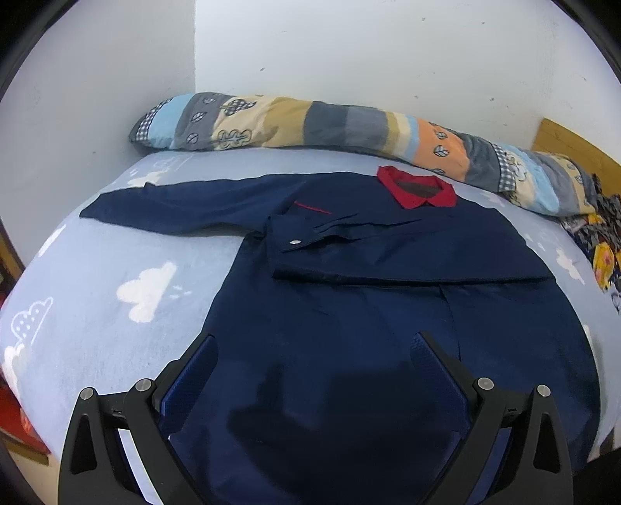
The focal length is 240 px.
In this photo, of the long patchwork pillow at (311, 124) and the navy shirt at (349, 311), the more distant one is the long patchwork pillow.
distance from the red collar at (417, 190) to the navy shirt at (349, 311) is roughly 35 centimetres
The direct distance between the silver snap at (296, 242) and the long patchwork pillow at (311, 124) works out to 46 centimetres.
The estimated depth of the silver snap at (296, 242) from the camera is 30 centimetres.
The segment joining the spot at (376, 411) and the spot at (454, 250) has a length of 25 centimetres.
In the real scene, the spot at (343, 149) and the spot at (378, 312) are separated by 55 centimetres, point to point.
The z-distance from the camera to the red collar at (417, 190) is 46 centimetres.
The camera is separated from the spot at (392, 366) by 19 centimetres.
